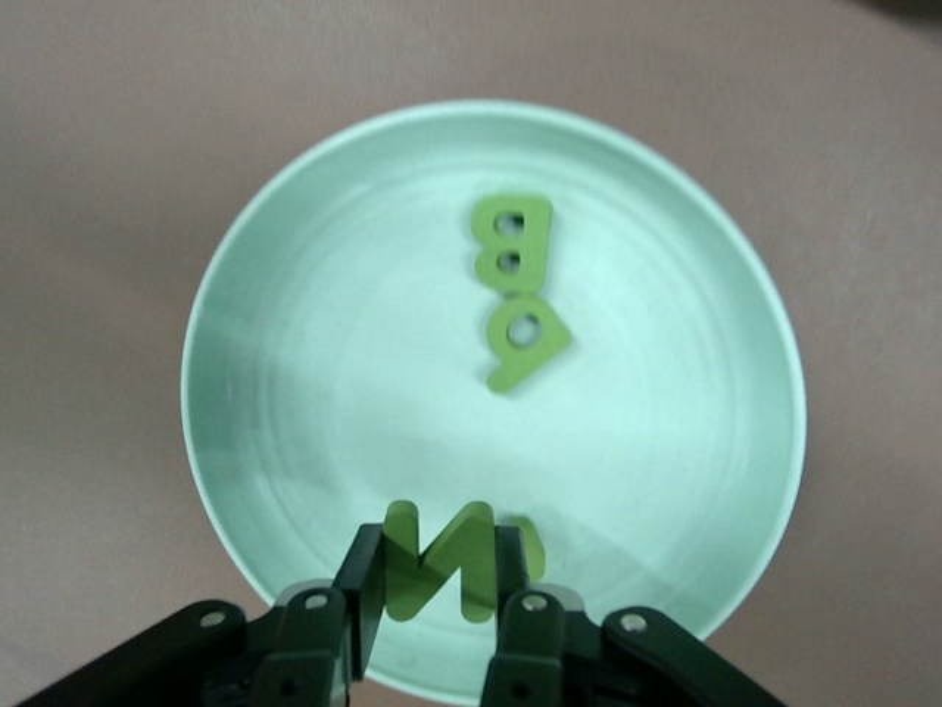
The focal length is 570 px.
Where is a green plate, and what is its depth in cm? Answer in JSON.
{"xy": [649, 449], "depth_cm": 18.7}
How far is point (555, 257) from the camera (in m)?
0.180
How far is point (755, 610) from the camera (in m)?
0.200
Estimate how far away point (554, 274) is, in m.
0.181
